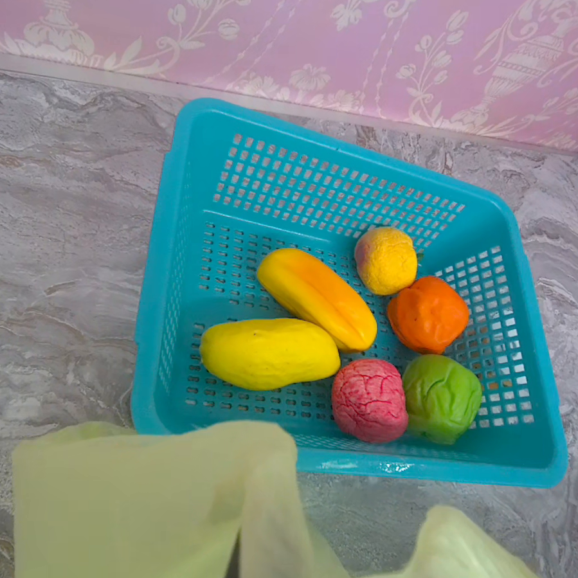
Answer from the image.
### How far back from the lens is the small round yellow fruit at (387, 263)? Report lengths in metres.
0.43 metres or so.

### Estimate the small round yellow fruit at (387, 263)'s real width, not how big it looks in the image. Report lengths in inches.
Approximately 2 inches.

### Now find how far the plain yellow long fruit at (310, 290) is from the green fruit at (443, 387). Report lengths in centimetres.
About 14 centimetres.

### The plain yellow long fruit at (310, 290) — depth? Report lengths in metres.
Around 0.40 metres.

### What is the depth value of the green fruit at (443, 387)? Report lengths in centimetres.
That's 39 centimetres.

